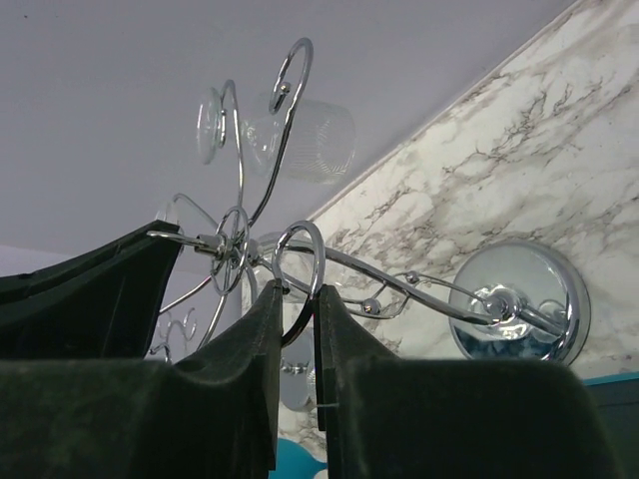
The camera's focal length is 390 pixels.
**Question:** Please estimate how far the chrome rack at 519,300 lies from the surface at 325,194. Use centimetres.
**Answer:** I get 42.7 cm.

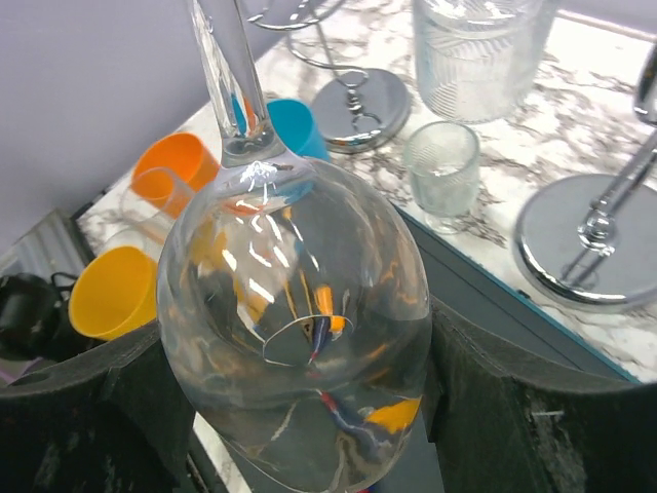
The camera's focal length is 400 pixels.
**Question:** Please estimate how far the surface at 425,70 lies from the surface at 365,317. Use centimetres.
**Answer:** I get 18.0 cm.

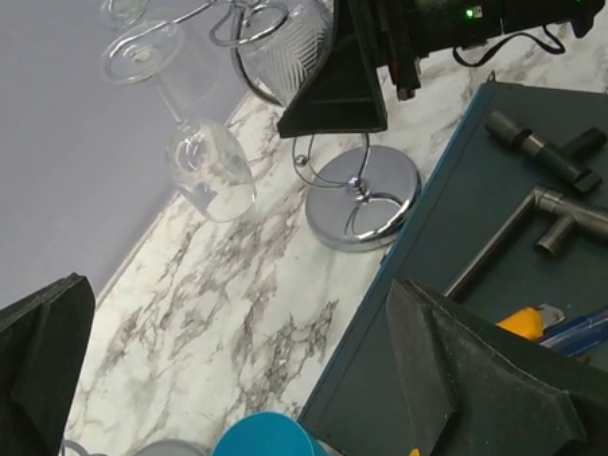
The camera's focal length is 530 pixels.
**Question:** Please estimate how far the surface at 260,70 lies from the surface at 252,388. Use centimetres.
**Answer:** I get 35.5 cm.

